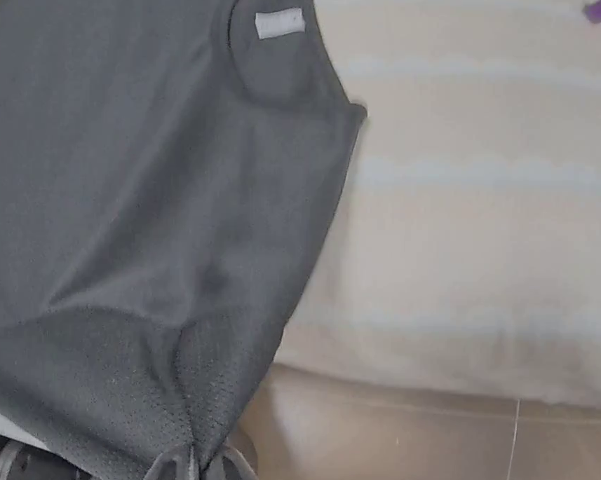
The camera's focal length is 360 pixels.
Query: As seen in the photo, which lies farther from the camera: point (285,438) or point (360,95)?
Result: Point (285,438).
Query: In this picture, how far from the camera is point (306,328)? Use centimeters. Roughly is fine. Say it as you would aloud.
Result: Nineteen centimetres.
Query: Measure how far point (360,95) and point (285,438) are from each other. Use centimeters. Roughly is fine. Say it as you would aloud.
Result: Forty-nine centimetres.
Query: How far away from the viewer does point (506,109) sit? Use centimeters. Roughly is fine. Say it as you would aloud.
Result: Twenty-one centimetres.
